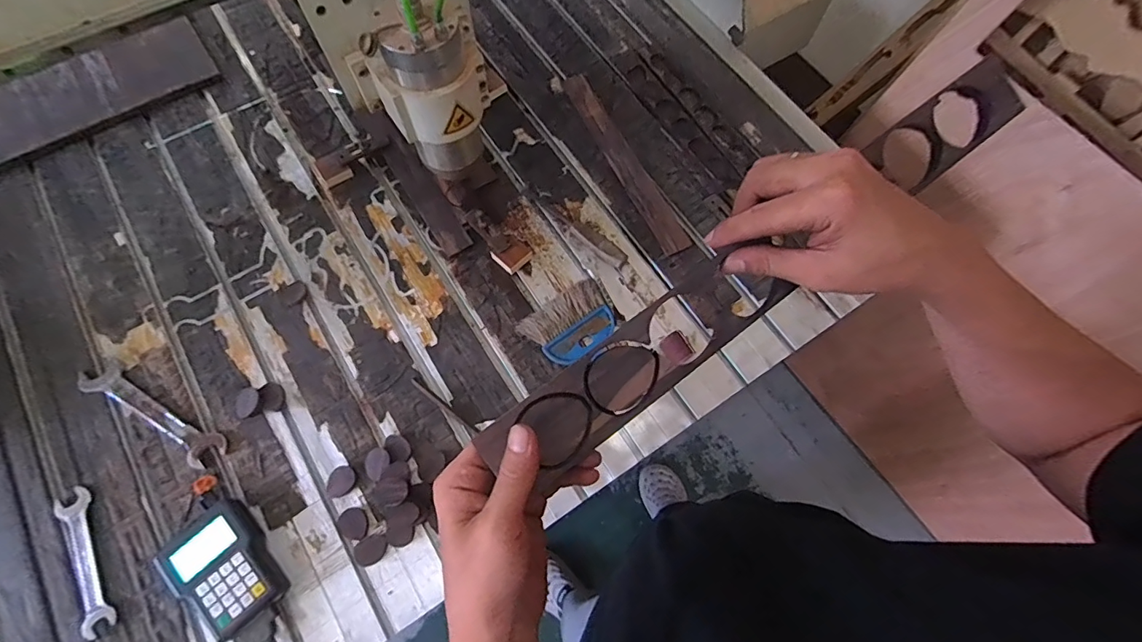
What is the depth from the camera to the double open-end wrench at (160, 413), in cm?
71.1
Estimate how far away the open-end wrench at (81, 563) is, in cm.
64.0
